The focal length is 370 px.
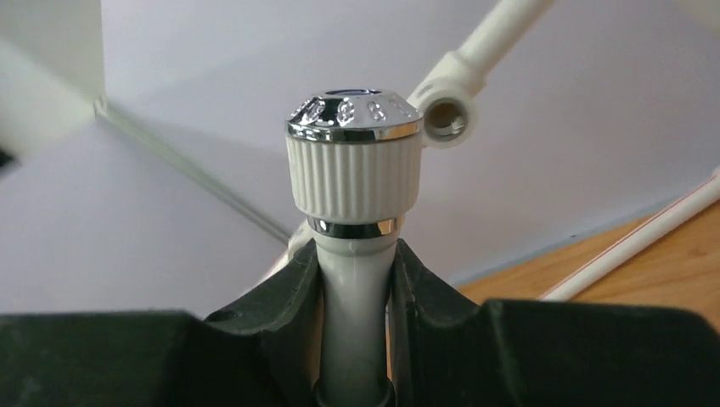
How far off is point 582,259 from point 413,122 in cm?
58.6

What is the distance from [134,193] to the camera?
85.4 cm

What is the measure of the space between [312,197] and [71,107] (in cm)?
138.5

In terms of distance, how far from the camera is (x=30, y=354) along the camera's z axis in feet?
0.104

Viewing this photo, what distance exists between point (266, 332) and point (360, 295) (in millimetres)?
59

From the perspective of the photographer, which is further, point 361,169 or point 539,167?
point 539,167

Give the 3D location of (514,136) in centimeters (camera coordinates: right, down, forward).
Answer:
(23.9, -9.8, 54.7)

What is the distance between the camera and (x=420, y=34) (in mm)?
498

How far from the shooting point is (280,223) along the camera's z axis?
95.4 cm

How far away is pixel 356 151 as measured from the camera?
0.295 feet

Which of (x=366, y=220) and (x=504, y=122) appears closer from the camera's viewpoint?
(x=366, y=220)

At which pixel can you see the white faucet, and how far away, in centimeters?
(354, 174), 9.3 centimeters

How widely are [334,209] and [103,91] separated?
3.267 ft

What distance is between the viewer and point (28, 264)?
69.8 centimetres

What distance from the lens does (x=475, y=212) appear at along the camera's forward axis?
67.9 cm

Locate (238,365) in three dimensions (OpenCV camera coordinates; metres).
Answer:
(-0.016, 0.022, 0.049)

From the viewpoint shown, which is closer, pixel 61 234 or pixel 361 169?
pixel 361 169

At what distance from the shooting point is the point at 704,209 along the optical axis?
17.59 inches
